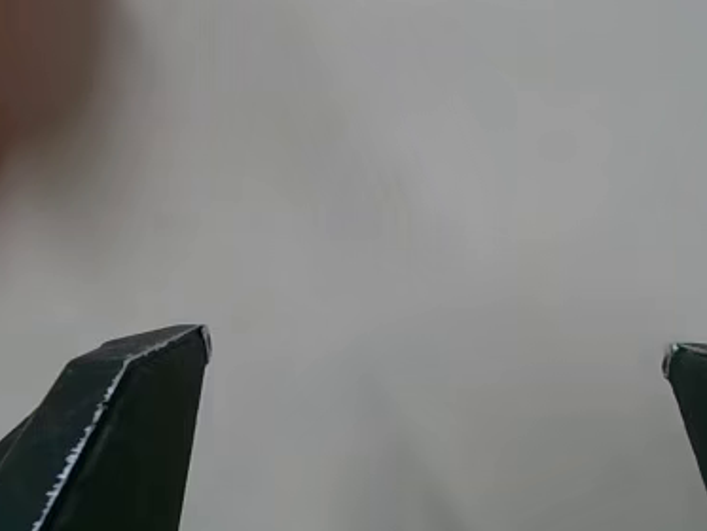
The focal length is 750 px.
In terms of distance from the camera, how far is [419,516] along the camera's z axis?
0.196 metres

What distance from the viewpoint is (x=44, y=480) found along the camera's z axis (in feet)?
0.199

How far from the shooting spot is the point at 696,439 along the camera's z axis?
0.307 ft

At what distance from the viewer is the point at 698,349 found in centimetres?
9.6

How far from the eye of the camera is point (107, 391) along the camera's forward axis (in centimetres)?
7.0

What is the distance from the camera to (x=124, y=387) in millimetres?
72
